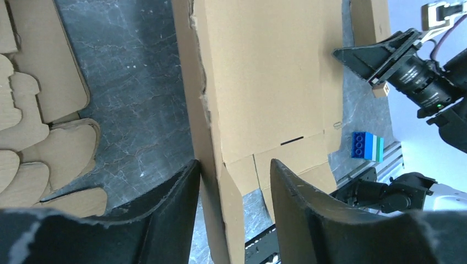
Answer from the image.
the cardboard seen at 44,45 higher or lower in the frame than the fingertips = higher
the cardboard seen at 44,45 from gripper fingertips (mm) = 210
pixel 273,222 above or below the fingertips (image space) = below
